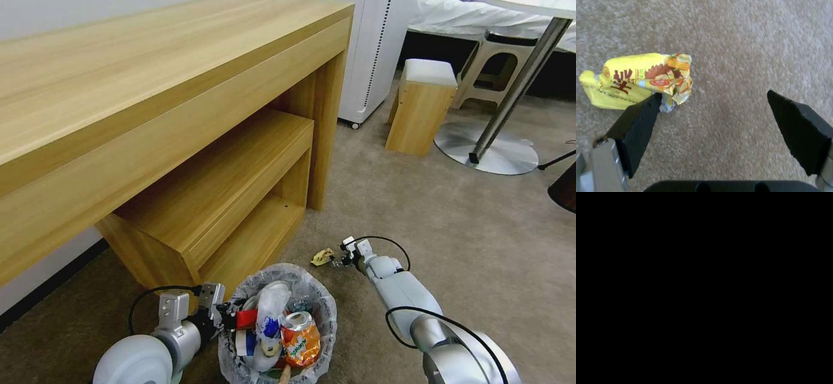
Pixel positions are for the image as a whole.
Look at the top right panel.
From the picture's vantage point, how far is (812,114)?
85 millimetres

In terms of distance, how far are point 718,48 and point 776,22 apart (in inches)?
4.80

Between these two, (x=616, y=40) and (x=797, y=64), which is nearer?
(x=616, y=40)

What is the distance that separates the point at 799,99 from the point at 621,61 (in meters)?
0.232

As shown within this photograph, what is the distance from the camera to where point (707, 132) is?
0.505ft

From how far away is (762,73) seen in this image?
190 millimetres

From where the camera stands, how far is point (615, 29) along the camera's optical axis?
16.3 cm

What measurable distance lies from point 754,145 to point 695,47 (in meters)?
0.123

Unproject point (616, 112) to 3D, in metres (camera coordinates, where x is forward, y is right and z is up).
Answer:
(0.139, -0.096, -0.013)

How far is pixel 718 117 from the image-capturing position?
161 millimetres

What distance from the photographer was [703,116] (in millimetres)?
157

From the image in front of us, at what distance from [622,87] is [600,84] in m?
0.019

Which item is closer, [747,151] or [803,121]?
[803,121]

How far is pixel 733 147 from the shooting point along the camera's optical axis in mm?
155

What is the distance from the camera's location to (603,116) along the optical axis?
0.448ft

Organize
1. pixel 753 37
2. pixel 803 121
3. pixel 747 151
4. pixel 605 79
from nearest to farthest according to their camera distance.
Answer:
pixel 803 121 < pixel 605 79 < pixel 747 151 < pixel 753 37

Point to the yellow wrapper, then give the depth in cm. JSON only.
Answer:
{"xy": [640, 80], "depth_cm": 12.3}

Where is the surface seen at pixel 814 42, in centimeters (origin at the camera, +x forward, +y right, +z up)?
(23.3, 19.7, 7.3)
